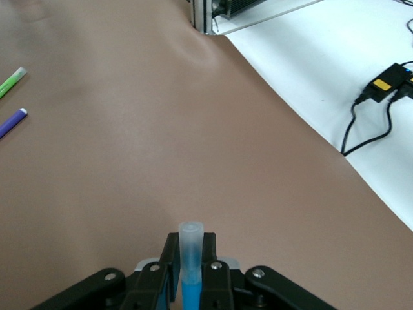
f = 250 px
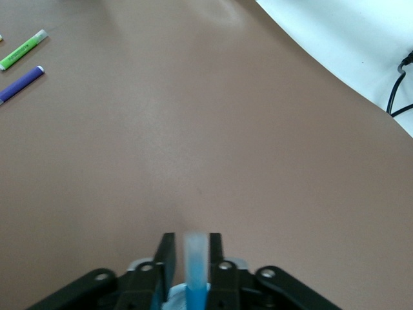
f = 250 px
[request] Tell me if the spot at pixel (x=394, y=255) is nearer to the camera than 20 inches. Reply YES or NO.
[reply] YES
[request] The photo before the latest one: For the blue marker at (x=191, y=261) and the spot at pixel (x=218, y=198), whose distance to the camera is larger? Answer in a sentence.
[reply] Comparing the blue marker at (x=191, y=261) with the spot at pixel (x=218, y=198), the object at greater depth is the spot at pixel (x=218, y=198).
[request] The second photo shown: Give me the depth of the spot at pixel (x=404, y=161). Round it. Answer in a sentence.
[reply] In camera coordinates, the spot at pixel (x=404, y=161) has a depth of 14 inches.
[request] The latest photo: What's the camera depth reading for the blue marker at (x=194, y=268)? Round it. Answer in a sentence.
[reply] The estimated depth of the blue marker at (x=194, y=268) from the camera is 8 inches.
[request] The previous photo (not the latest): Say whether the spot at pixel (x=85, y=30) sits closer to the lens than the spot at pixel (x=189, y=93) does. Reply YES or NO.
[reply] NO
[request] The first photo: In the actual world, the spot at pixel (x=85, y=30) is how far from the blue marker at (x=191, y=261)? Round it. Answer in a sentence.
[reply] The Euclidean distance from the spot at pixel (x=85, y=30) to the blue marker at (x=191, y=261) measures 28 inches.
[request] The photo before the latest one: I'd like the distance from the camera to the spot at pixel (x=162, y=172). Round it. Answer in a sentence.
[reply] The camera's distance to the spot at pixel (x=162, y=172) comes out to 18 inches.
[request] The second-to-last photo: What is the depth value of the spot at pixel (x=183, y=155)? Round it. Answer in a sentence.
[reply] Measured from the camera, the spot at pixel (x=183, y=155) is 18 inches away.
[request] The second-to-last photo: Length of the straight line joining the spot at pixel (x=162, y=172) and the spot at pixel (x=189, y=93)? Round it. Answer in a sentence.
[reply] The actual distance between the spot at pixel (x=162, y=172) and the spot at pixel (x=189, y=93) is close to 8 inches.
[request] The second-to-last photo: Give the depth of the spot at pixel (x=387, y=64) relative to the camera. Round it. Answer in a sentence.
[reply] The distance from the camera to the spot at pixel (x=387, y=64) is 23 inches.
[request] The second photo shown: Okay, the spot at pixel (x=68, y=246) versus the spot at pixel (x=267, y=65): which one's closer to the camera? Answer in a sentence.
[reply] Between the spot at pixel (x=68, y=246) and the spot at pixel (x=267, y=65), the one that comes first in depth is the spot at pixel (x=68, y=246).
